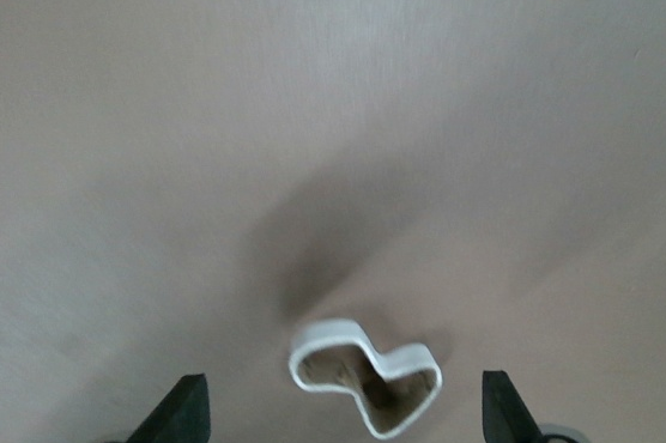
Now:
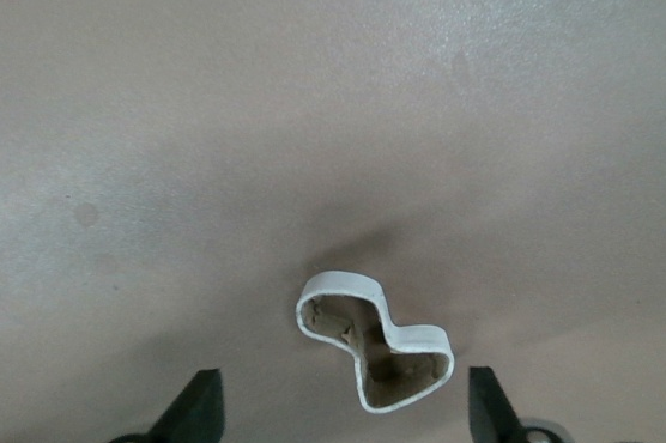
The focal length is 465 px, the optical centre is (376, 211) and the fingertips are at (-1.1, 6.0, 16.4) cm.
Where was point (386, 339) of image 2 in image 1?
[376, 369]
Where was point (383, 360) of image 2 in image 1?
[379, 386]
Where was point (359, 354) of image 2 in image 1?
[357, 391]
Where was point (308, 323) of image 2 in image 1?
[304, 379]
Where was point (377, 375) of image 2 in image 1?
[377, 402]
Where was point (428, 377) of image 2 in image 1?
[423, 391]
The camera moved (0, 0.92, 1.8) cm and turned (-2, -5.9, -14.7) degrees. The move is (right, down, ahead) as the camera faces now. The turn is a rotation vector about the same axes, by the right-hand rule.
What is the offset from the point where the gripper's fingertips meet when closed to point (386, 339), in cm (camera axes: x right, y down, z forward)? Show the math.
In image 1: (376, 369)
Lens distortion: small, but there's too little parallax to triangulate reliably
Estimated depth ≈ 16.6 cm
Right of the camera = (x − centre x) × depth / focal length = (386 − 376) × 16.6 / 465 = 0.4 cm
Down from the camera = (y − centre y) × depth / focal length = (339 − 211) × 16.6 / 465 = 4.6 cm
Offset = (right, down, depth) − fingertips = (0.4, 4.6, 16.6) − (-1.1, 6.0, 16.4) = (1.5, -1.4, 0.2) cm
Between the fingers? maybe
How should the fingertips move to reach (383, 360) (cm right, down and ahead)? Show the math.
In image 1: (379, 386)
Lens distortion: small
With the camera's turn undone = (379, 386) rotated by (2, 5.9, 14.7) degrees = (384, 369)
Parallax in y = 369 − 360 = 9 px, too small to triangulate
Estimated depth ≈ 18.3 cm
Right of the camera = (x − centre x) × depth / focal length = (383 − 376) × 18.3 / 465 = 0.3 cm
Down from the camera = (y − centre y) × depth / focal length = (360 − 211) × 18.3 / 465 = 5.9 cm
Offset = (right, down, depth) − fingertips = (0.3, 5.9, 18.3) − (-1.1, 6.0, 16.4) = (1.4, -0.1, 1.9) cm
Between the fingers? no
